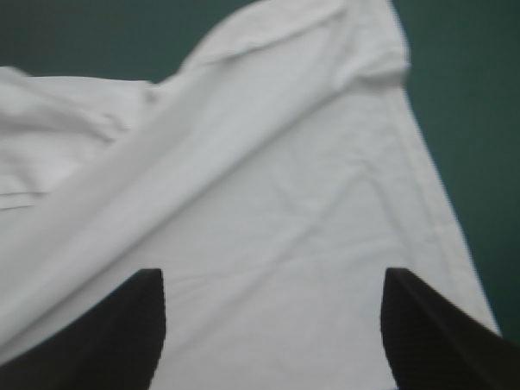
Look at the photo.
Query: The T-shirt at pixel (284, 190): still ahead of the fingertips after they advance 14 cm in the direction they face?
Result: Yes
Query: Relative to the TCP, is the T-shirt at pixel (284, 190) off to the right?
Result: Yes
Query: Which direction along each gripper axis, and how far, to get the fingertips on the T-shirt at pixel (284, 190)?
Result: 1.2 cm right, then 7.3 cm down, then 27.0 cm forward
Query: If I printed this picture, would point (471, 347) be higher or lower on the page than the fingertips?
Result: Lower
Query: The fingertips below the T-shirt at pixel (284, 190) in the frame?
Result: Yes
